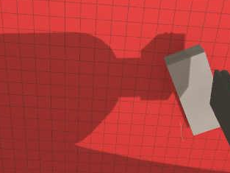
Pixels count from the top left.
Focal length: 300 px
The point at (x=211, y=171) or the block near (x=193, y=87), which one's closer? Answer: the block near (x=193, y=87)
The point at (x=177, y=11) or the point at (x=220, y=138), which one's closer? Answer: the point at (x=177, y=11)
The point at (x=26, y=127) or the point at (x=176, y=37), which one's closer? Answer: the point at (x=176, y=37)
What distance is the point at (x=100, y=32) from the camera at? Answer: 20.2 cm
